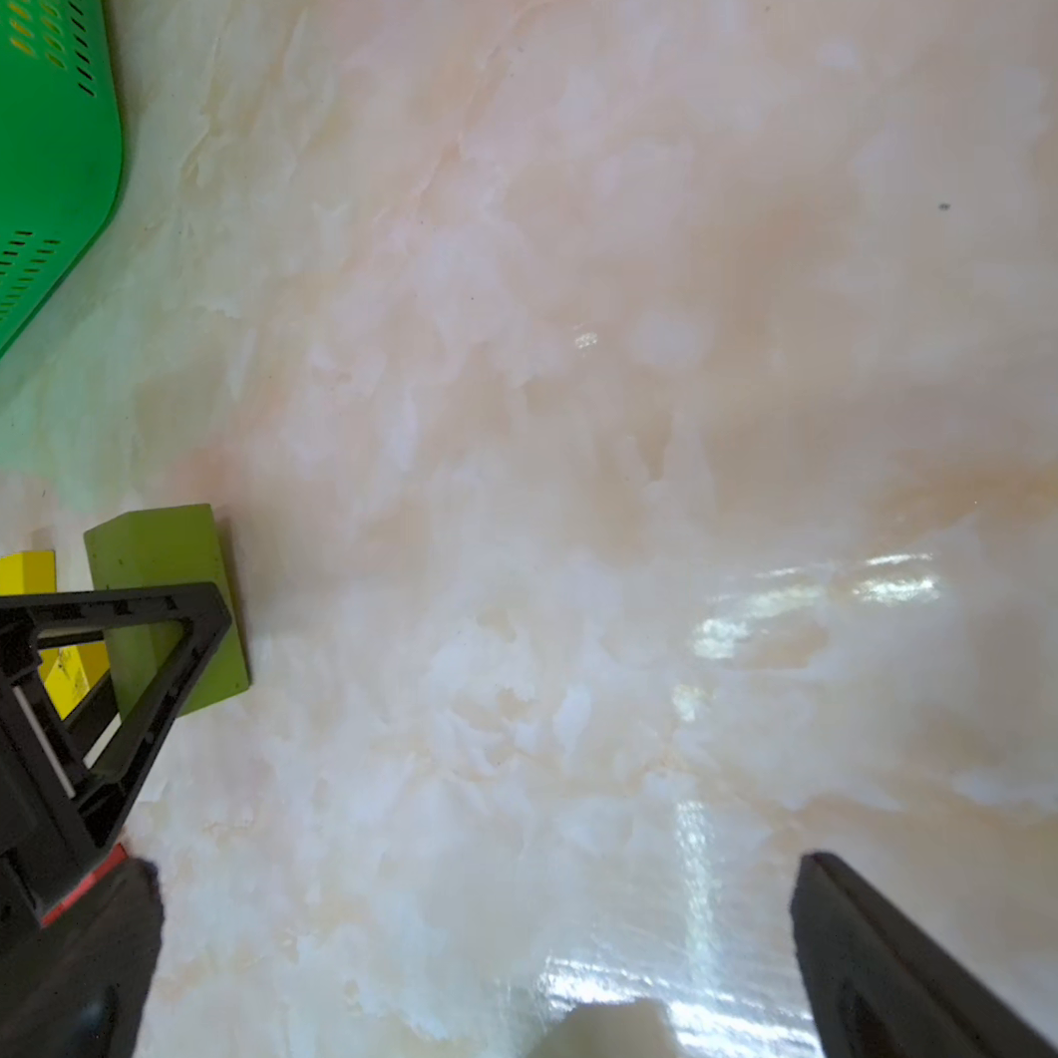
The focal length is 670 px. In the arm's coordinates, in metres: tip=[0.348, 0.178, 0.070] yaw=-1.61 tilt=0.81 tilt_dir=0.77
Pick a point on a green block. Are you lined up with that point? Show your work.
Green block: at (161, 546)
Spot straight below the gripper: (644, 785)
Offset right in the picture ≈ -0.150 m
Offset up in the picture ≈ 0.048 m
Picture right, in the arm's axes = (cos(yaw), sin(yaw)) = (cos(-1.61), sin(-1.61)) = (-0.039, -0.999)
Picture up, in the arm's axes = (-sin(yaw), cos(yaw)) = (0.999, -0.039)
Move = offset right · picture right + offset up · picture up = -0.150 · (-0.039, -0.999) + 0.048 · (0.999, -0.039) = (0.054, 0.148) m
Target = tip + move = (0.348, 0.178) + (0.054, 0.148) = (0.402, 0.326) m
Length of the move = √(0.054² + 0.148²) = 0.158 m
Lined up (within 0.02 m)? 0.158 ≥ 0.02, so no
